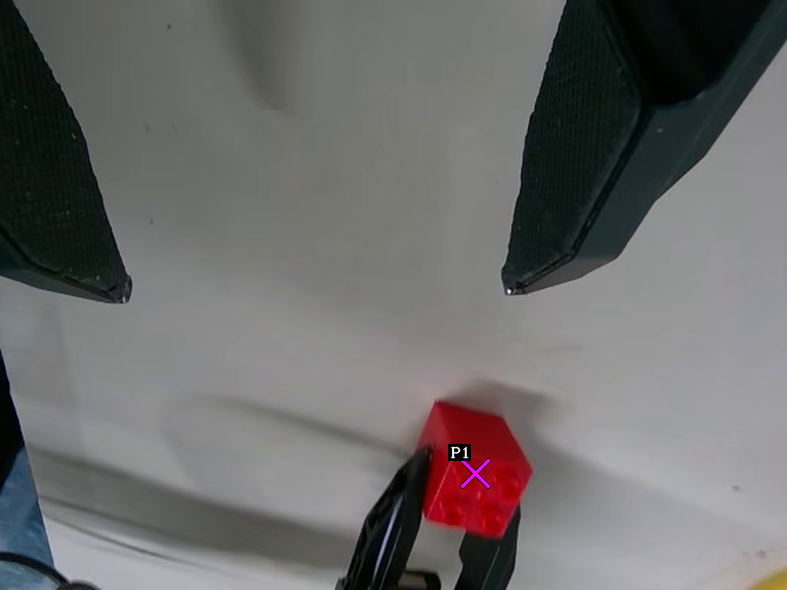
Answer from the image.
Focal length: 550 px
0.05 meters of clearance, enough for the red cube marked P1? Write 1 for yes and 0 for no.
1
